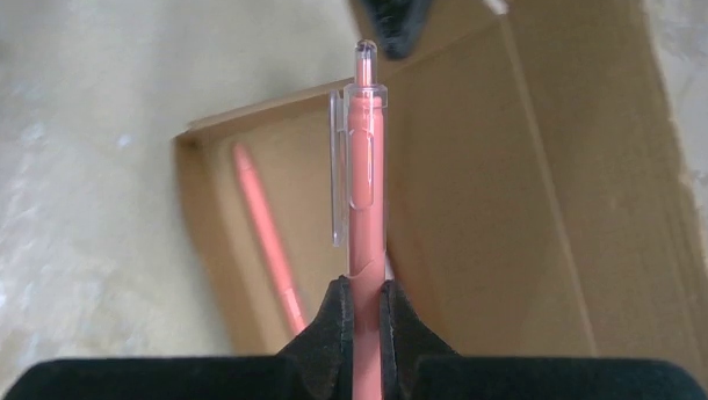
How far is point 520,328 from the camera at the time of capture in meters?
0.213

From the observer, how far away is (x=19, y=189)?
10.66 inches

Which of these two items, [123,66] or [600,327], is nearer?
[600,327]

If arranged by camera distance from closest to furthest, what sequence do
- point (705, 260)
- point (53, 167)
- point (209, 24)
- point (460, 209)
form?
point (705, 260) → point (460, 209) → point (53, 167) → point (209, 24)

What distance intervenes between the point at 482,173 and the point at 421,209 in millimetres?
47

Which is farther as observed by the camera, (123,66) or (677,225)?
(123,66)

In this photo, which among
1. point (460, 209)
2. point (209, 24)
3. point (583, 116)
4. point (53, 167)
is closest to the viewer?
point (583, 116)

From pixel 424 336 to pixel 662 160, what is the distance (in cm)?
10.7

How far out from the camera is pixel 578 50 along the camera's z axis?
0.171 meters

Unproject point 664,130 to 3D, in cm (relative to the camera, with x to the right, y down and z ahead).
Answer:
(9.7, -2.2, 15.1)

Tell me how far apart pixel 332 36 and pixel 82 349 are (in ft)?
0.748

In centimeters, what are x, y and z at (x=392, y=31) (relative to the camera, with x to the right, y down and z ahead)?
(1.8, -7.5, 22.3)

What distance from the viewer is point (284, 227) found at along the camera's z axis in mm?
304

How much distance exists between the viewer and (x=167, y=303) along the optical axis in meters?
0.288

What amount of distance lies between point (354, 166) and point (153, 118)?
0.195m

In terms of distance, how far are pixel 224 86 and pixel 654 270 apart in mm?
239

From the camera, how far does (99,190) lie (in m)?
0.280

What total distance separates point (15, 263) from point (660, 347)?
0.299 meters

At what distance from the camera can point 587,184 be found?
0.576 ft

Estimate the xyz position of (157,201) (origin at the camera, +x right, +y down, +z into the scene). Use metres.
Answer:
(-0.110, 0.000, 0.287)

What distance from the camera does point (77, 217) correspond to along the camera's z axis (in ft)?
0.910

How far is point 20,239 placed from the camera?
0.888 ft

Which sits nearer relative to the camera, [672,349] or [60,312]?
[672,349]
